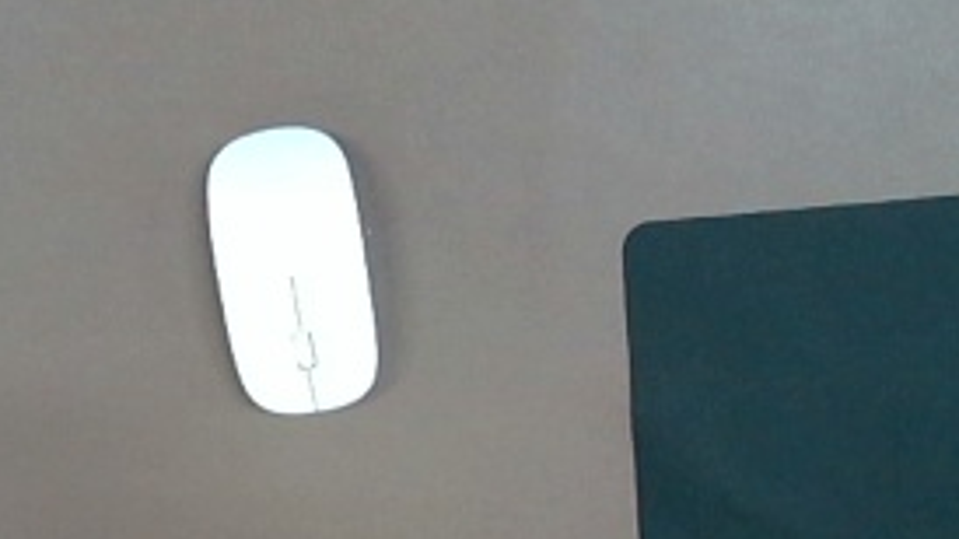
Measure longest side of the mouse at [278, 183].
11 cm or so.
10 cm wide hole, the mouse at [278, 183] pass or not
Yes.
Please report the distance between the lens and the mouse at [278, 183].
Its depth is about 53 cm.
